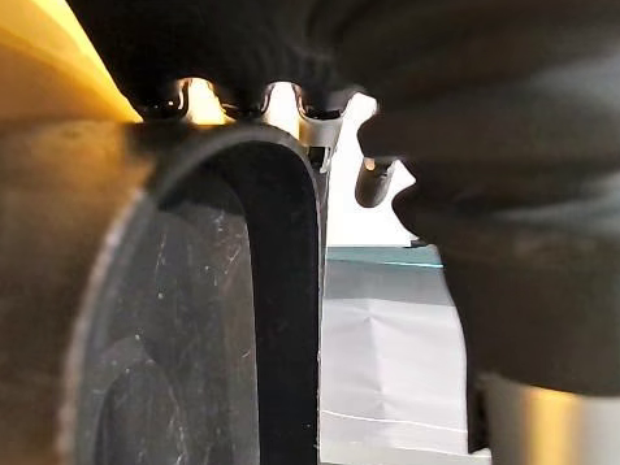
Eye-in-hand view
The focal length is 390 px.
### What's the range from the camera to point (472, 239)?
About 49 mm.

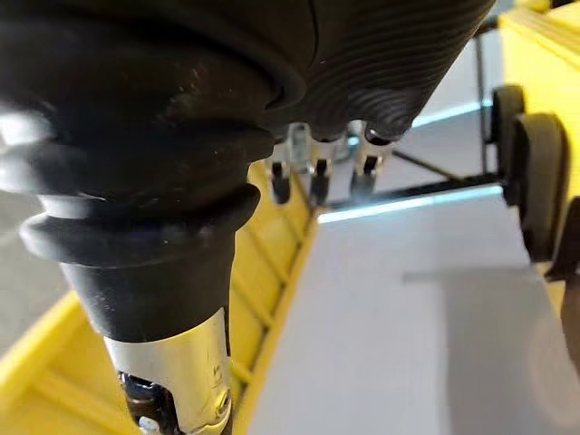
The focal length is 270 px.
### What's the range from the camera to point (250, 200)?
About 74 mm.

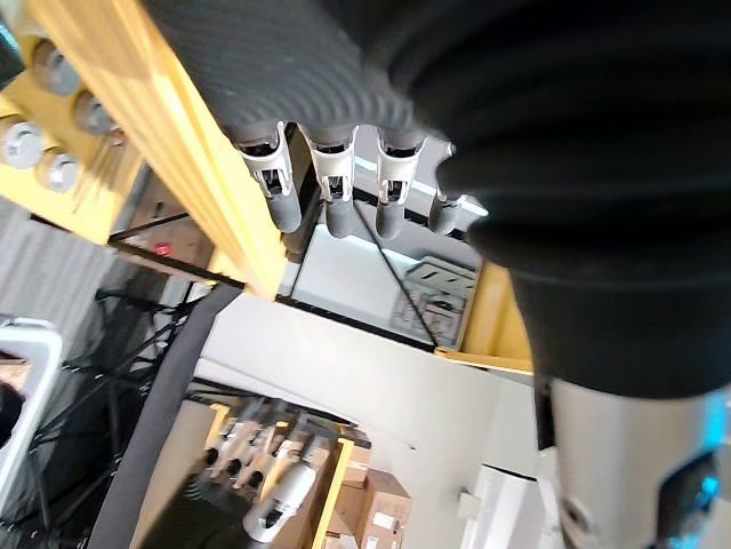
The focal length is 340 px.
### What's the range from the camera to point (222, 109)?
About 92 mm.

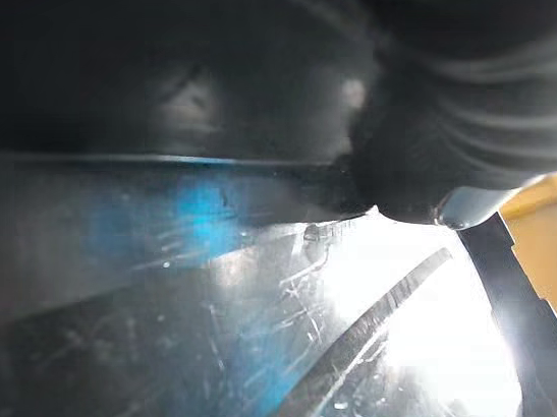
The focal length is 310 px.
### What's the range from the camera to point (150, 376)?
About 50 mm.

